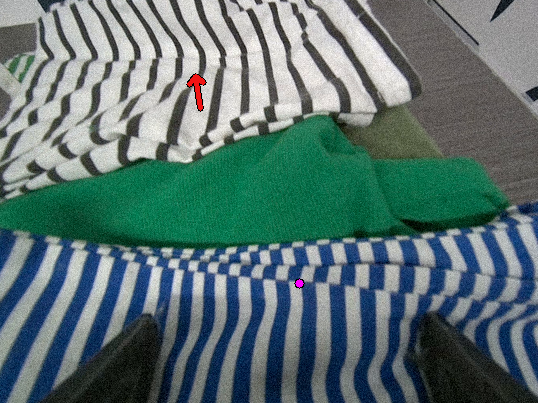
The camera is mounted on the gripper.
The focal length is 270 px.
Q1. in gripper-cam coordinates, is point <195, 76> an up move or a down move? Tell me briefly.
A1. The gripper should go up.

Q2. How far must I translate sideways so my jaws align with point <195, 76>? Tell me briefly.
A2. My estimate is 78 mm to the left.

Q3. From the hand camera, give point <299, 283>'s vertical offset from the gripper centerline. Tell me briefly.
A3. I'd say 6 mm up.

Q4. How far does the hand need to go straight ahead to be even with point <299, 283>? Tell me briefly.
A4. Approximately 12 mm.

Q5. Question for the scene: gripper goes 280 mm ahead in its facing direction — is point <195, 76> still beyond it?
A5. no

